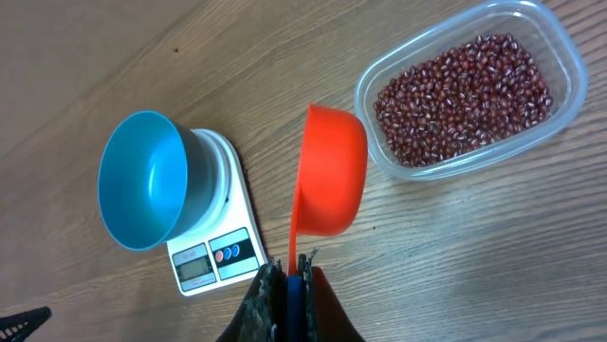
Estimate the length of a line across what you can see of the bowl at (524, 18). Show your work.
Real span ≈ 12.1 cm
Opposite edges: (437, 25), (501, 159)
Span in pixels = √((501 - 437)² + (159 - 25)²) = 148 px
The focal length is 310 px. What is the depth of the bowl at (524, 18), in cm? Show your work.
Distance = focal length · real span / span in pixels = 310 · 12.1 / 148 = 25.3 cm
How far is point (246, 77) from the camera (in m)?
0.44
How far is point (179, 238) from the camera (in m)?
0.43
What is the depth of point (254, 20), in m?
0.44
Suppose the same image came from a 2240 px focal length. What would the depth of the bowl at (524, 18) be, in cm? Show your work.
Distance = focal length · real span / span in pixels = 2240 · 12.1 / 148 = 183.1 cm
